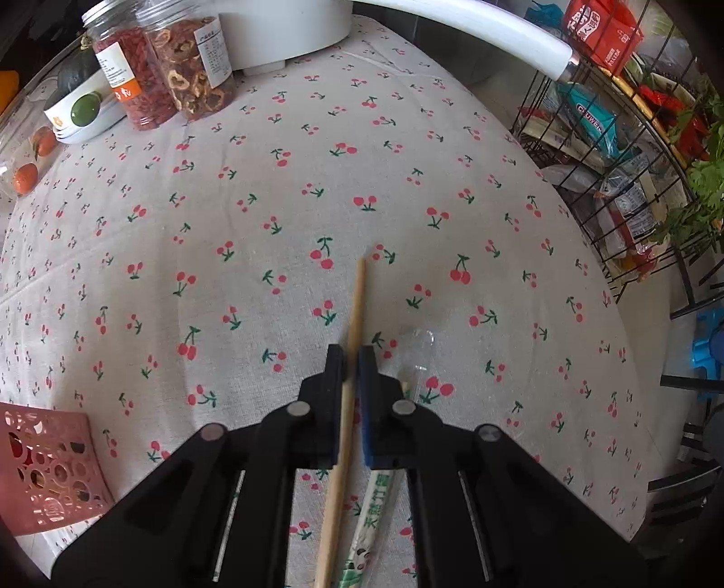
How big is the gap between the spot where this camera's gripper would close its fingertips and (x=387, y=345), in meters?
0.02

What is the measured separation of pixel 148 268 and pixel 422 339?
0.16m

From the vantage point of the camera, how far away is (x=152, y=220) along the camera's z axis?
5.76 inches

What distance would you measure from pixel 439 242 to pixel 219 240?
0.12 m

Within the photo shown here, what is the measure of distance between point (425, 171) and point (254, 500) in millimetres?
186

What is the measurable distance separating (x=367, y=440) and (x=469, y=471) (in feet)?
0.10

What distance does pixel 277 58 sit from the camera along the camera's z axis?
0.614 feet

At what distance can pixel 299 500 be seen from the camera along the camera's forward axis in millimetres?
100

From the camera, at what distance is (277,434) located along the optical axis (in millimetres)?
67

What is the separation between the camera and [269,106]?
18.4 cm

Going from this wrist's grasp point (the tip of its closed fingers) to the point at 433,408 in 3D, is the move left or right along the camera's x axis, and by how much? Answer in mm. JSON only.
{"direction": "right", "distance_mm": 40}

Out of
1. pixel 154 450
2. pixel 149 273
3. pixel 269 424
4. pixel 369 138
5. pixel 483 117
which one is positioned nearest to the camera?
pixel 269 424

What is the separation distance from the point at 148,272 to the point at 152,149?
11.9 cm

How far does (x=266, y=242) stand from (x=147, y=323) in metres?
0.08

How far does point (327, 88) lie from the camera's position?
0.20 m

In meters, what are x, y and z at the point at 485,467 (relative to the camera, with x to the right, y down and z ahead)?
(0.035, 0.047, 0.054)

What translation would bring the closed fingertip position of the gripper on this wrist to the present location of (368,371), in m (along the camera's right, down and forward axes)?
(0.007, -0.002, -0.030)

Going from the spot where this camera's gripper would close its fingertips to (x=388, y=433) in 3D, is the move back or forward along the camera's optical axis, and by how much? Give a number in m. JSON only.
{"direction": "back", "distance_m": 0.057}

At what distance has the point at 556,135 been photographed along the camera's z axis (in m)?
0.25

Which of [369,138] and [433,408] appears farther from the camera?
[369,138]

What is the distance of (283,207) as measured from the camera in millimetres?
152

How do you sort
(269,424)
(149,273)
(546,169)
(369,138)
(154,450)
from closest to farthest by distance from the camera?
(269,424), (154,450), (149,273), (369,138), (546,169)

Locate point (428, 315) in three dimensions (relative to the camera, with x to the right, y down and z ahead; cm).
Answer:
(3.9, 1.6, 13.5)

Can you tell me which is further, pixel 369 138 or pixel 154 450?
pixel 369 138

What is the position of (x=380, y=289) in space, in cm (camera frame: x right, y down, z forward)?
(1.5, 0.2, 13.8)

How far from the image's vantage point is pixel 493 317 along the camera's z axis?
13.5 centimetres

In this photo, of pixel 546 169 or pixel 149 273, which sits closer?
pixel 149 273
